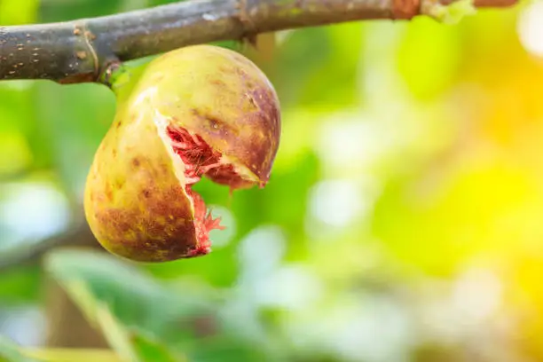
What depth would a depth sensor at the camera report for the cracked fig near (180,152)? (Unit: cm) Just the number.
Answer: 26.9
Give an estimate of the distance between the cracked fig near (180,152) and the surface at (136,45). (Unit: cm) Just the number.
Answer: 3.0
Guess how far the surface at (182,93) is from the lens. (Unit: cm) Just the number.
Answer: 26.3
